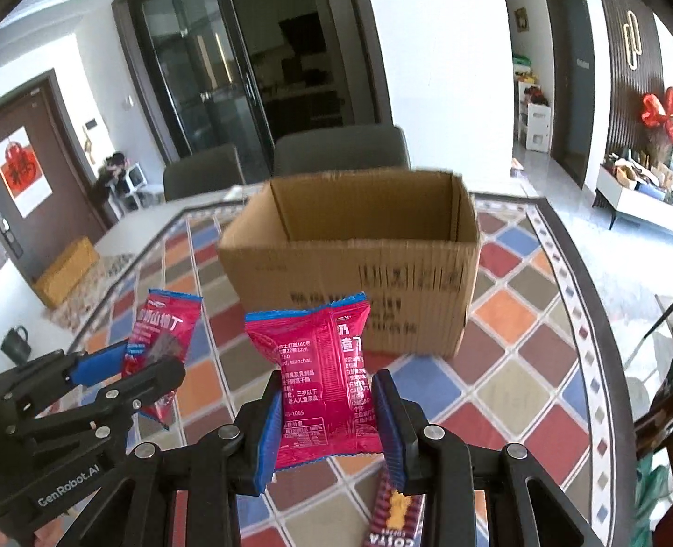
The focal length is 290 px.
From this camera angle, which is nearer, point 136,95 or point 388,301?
point 388,301

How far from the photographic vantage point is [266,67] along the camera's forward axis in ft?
9.449

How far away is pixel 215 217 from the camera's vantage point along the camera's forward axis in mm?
672

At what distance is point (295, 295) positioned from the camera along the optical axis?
10.29 inches

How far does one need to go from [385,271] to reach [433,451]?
0.158m

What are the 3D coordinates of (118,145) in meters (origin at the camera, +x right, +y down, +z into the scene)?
(-1.677, -1.051, 1.607)

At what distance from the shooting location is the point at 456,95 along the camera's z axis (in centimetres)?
104.6

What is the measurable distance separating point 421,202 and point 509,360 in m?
0.204

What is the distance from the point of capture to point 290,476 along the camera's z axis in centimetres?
21.9

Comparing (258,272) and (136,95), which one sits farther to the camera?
(136,95)

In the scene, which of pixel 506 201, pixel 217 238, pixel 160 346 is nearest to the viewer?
pixel 160 346

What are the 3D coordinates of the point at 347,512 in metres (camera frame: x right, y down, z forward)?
(0.011, 0.205, 0.185)

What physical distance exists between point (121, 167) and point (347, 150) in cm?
192.0

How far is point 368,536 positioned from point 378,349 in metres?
0.191

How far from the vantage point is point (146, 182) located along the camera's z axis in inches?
71.48

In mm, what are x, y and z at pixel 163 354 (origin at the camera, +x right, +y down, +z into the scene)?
(-91, 41, 127)

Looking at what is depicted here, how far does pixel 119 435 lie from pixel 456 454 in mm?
112

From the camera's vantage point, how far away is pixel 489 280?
35.6 centimetres

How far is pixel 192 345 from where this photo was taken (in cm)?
36.5

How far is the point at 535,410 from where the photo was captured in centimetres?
21.4

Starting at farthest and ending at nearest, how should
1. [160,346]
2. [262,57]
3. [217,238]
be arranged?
[262,57] → [217,238] → [160,346]

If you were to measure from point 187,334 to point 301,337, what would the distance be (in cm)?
6.9

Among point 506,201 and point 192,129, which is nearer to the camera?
point 506,201
